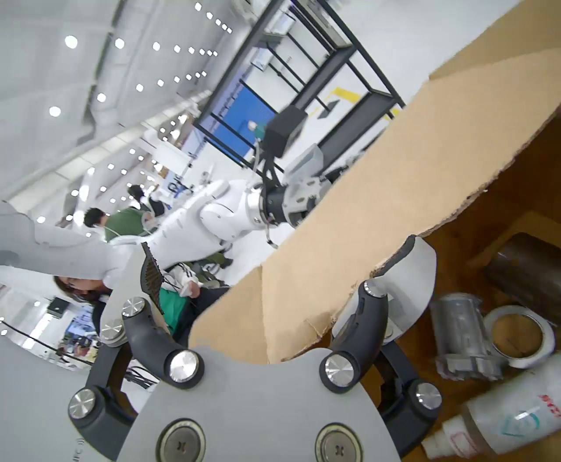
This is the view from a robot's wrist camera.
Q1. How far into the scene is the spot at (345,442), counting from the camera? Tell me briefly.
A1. It's 4.5 centimeters away.

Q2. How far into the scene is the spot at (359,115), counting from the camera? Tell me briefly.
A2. It's 114.6 centimeters away.

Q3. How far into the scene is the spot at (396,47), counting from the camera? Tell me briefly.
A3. It's 188.4 centimeters away.

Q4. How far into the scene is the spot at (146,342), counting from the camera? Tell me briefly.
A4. It's 6.6 centimeters away.

